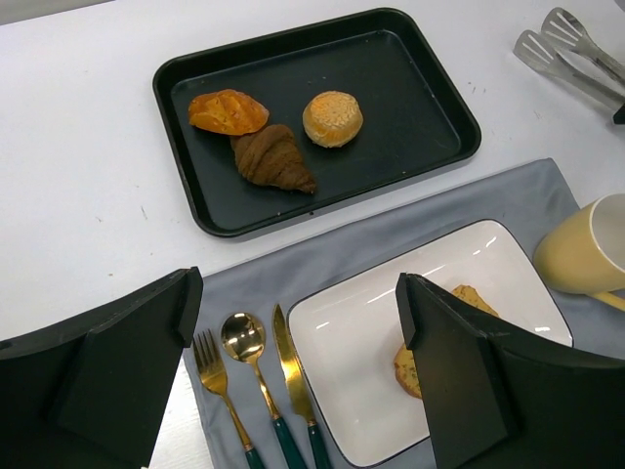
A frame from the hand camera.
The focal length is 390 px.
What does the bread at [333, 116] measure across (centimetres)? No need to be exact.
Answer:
7 centimetres
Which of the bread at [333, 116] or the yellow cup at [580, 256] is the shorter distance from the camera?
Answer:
the yellow cup
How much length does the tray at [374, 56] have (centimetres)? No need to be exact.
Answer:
34 centimetres
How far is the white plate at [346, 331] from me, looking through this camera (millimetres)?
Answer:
363 millimetres
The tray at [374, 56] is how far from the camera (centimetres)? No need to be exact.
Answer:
50 centimetres
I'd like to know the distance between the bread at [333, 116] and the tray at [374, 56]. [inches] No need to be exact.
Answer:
6 inches
